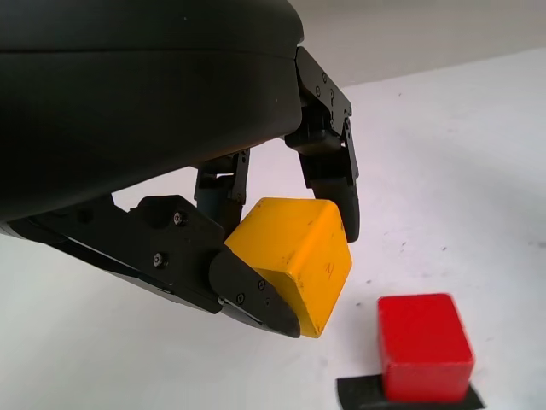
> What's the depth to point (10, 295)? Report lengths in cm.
36.7 cm.
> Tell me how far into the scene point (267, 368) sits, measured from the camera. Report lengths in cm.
25.7 cm.
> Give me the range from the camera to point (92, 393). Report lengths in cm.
27.0 cm.
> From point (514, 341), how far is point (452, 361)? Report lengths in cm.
8.8 cm.
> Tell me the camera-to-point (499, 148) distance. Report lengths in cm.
38.6 cm.
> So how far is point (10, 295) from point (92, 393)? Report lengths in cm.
18.0 cm.
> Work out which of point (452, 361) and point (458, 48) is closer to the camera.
Point (452, 361).
